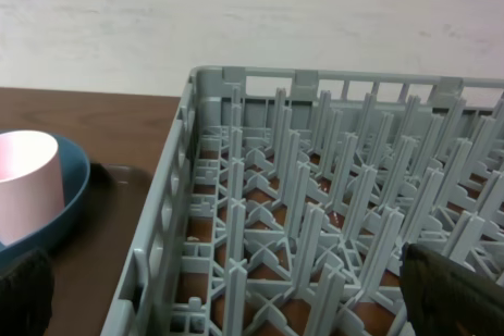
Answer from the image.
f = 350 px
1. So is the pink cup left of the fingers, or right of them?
Left
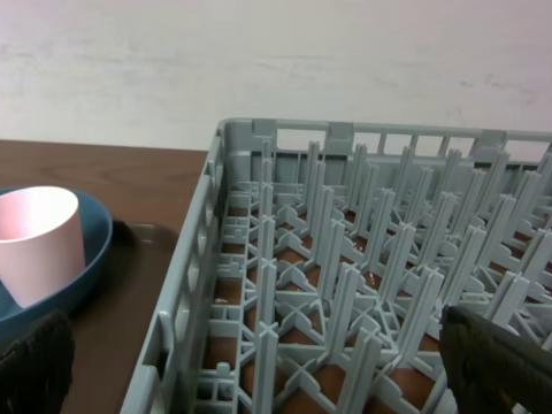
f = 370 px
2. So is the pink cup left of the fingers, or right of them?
Left
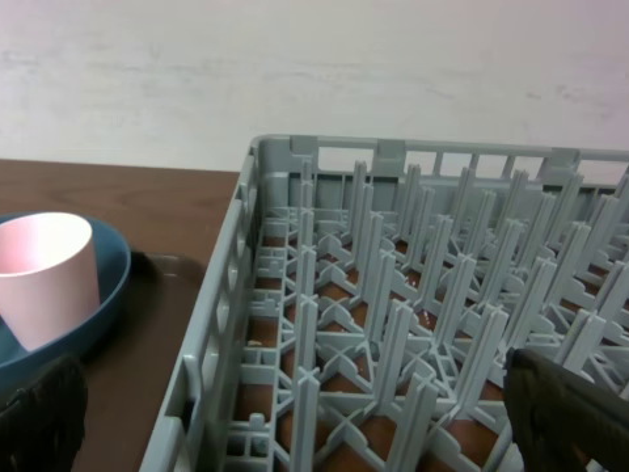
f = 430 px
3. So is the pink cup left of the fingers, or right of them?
Left
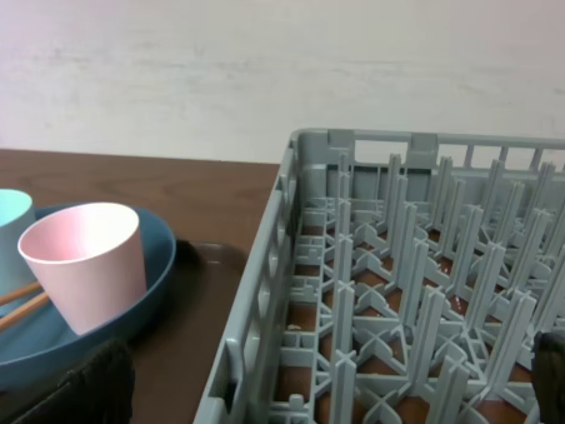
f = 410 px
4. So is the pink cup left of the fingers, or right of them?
Left
